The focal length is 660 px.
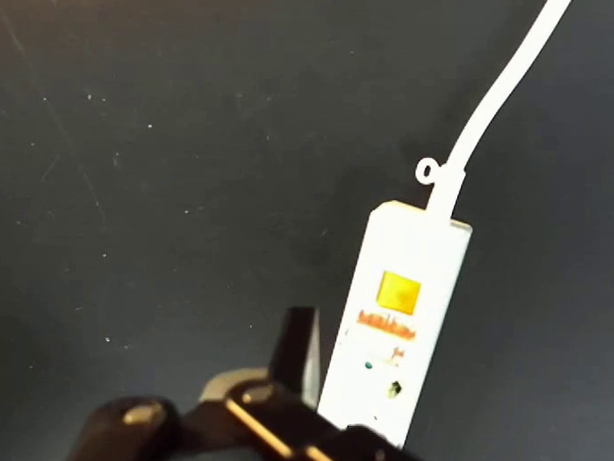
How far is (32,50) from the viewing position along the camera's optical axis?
445 mm

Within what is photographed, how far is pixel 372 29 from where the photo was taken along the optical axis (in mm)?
358

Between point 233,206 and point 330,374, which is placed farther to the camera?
point 233,206

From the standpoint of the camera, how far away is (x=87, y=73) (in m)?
0.433

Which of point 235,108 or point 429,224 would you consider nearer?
point 429,224

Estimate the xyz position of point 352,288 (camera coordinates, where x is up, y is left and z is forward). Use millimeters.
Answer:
(-33, -26, 369)

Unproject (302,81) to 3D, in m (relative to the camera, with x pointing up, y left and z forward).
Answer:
(0.084, 0.002, 0.379)

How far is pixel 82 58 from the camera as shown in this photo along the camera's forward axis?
0.432m

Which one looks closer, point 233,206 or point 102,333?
point 233,206

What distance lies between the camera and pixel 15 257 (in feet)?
1.592

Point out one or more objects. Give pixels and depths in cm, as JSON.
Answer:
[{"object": "yellow square switch", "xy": [400, 293], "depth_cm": 35.6}, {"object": "strip", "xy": [415, 244], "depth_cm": 35.1}]

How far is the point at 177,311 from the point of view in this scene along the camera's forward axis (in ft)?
1.452

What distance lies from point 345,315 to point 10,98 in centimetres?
26.8

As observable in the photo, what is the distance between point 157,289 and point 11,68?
17.1cm

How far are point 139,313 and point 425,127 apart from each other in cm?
23.1

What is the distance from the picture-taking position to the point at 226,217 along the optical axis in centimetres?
41.4

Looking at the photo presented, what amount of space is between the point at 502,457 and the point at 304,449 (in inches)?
12.68

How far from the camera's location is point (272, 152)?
394mm
